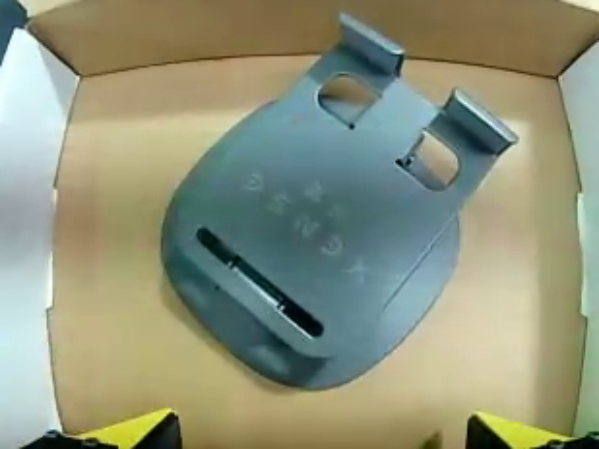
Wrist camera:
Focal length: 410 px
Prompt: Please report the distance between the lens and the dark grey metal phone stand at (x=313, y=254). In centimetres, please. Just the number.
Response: 10.0

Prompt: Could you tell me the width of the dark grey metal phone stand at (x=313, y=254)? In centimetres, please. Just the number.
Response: 7.3

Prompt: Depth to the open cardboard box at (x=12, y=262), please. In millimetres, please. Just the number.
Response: 106

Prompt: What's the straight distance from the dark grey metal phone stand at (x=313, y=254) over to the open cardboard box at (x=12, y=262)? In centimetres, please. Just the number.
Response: 10.0

